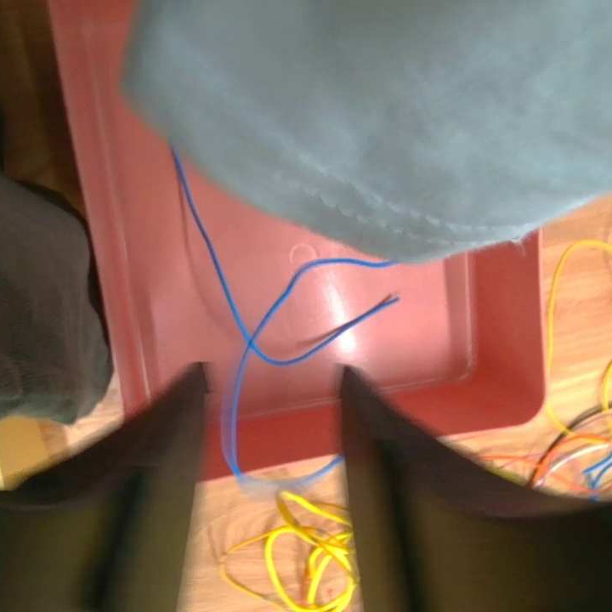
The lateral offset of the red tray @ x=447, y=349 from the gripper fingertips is 3.6 in right.
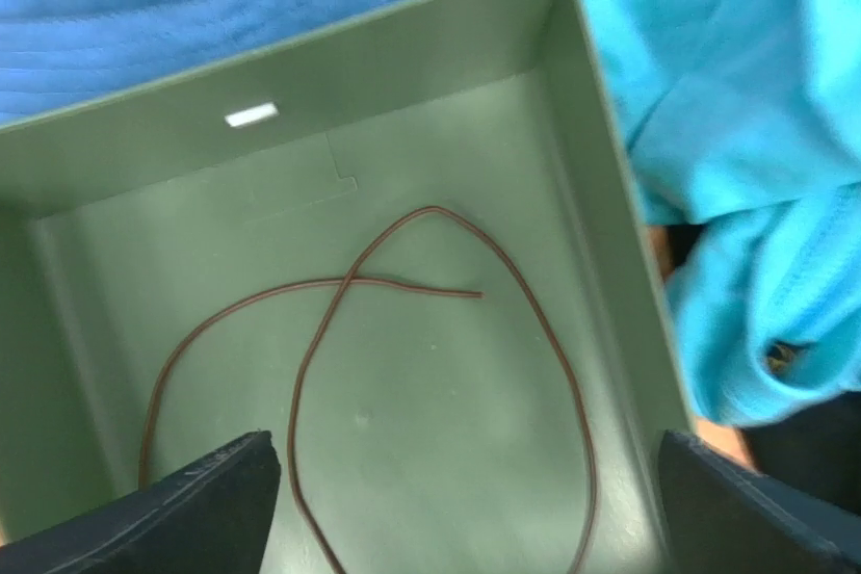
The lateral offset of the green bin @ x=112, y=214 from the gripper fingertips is 4.7 in left.
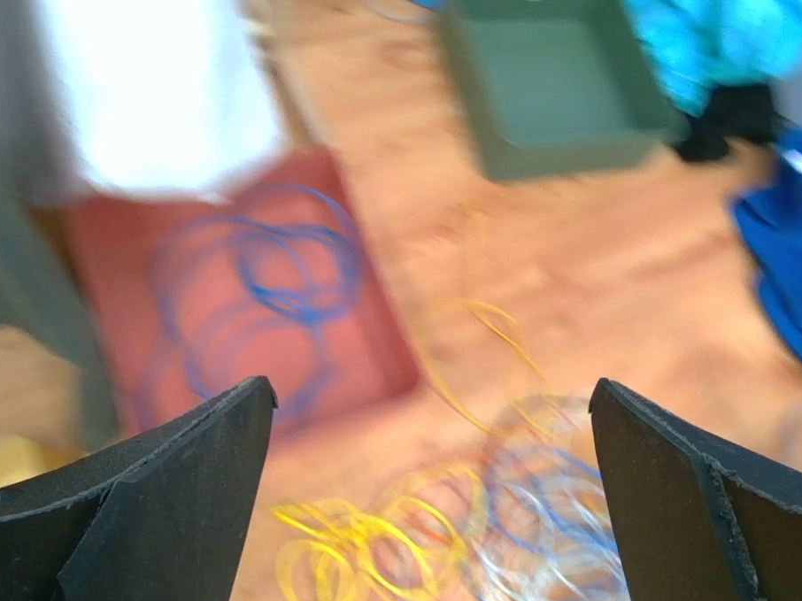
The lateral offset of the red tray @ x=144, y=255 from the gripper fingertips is 8.5 in left.
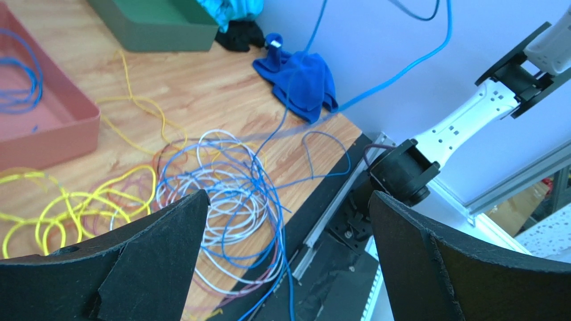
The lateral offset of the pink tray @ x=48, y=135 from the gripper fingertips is 9.3 in left.
